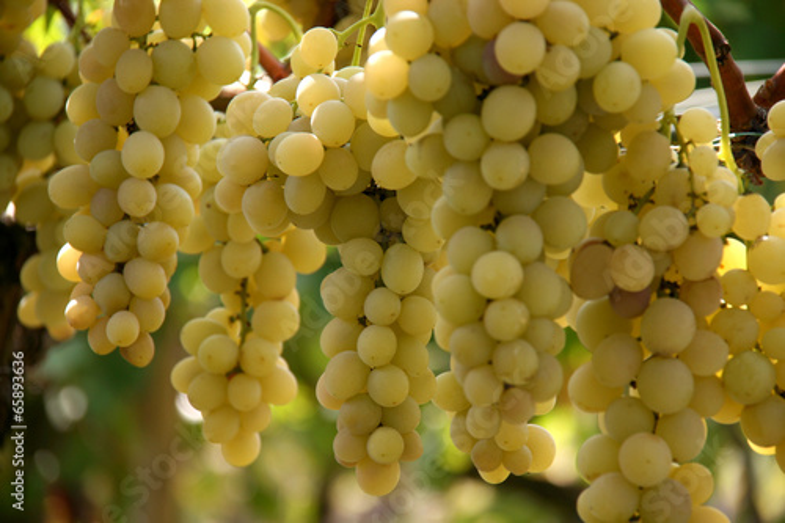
Can you estimate how long the grape bunch at pixel column 366, row 236 is?
A: 3.7 cm
B: 6.3 cm
C: 10.7 cm
D: 18.2 cm
D
In this picture, how far from the camera is the grape stem at pixel column 715, row 79?
A: 52.0 cm
B: 112.5 cm
A
How much jaw opening does the yellow-green grape at pixel column 664, row 385 require?
A: 4.1 cm
B: 2.0 cm
B
Which one is more in the foreground, the yellow-green grape at pixel column 664, row 385 or the grape bunch at pixel column 366, row 236?
A: the grape bunch
B: the yellow-green grape
B
To grasp the grape bunch at pixel column 366, row 236, what opening width is needed?
A: 7.2 cm
B: 14.7 cm
A
